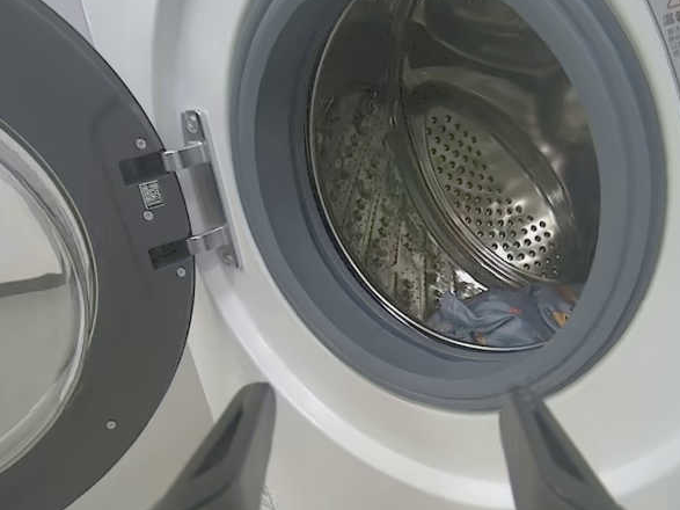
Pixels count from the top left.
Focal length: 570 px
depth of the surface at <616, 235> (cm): 29.2
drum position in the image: <484, 179>
